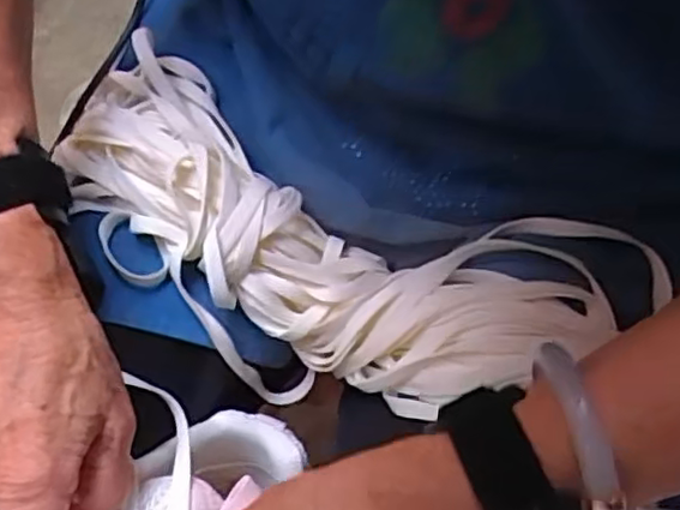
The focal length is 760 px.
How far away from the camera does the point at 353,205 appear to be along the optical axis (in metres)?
0.392

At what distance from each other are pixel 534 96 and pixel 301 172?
12.1 cm

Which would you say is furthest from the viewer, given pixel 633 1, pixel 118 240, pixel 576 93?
pixel 118 240

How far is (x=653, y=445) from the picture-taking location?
23.5 centimetres

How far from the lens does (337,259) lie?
0.391 m

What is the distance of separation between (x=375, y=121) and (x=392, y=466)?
0.622 ft

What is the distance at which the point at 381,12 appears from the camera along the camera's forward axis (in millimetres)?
317

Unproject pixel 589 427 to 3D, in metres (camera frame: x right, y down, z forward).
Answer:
(0.075, 0.052, 0.234)

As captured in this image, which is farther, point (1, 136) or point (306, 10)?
point (306, 10)

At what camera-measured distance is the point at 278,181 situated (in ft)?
1.290

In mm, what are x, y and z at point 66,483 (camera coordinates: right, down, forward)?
(-101, 84, 274)

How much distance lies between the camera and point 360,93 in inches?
14.17

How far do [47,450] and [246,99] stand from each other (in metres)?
0.207

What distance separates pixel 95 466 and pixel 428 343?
16.3 centimetres

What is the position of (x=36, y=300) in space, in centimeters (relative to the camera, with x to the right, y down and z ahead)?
(-11.7, 1.7, 28.7)

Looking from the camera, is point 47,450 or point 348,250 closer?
point 47,450

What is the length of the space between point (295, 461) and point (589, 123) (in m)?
0.207

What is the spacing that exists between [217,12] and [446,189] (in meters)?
0.154

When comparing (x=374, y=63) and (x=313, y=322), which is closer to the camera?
(x=374, y=63)

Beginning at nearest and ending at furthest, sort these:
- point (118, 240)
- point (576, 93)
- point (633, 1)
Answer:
point (633, 1)
point (576, 93)
point (118, 240)

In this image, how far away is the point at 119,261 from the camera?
1.215ft

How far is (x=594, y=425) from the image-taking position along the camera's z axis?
0.769ft

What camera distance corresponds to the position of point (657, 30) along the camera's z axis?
0.904 feet
